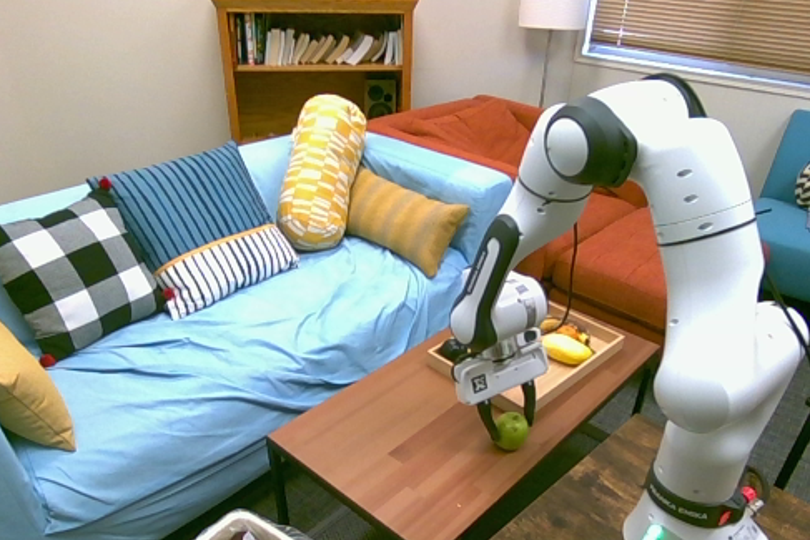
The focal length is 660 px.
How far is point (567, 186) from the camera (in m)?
0.93
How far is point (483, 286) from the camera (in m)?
1.05
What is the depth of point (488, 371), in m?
1.26
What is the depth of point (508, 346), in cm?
123.2
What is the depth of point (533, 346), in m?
1.28
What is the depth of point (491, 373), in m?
1.26
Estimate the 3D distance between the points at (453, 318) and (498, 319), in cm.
8.0
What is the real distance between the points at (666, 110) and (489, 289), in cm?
35.9
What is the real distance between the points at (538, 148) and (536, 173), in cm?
3.4
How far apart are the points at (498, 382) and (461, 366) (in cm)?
8.2
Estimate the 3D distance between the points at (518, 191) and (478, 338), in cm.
24.5
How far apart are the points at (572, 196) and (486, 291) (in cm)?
19.7
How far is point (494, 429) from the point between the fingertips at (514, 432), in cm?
5.8
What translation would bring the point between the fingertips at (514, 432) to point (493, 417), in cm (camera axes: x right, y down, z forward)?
-4.9, -3.3, -4.1
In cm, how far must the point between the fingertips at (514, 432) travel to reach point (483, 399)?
12.0
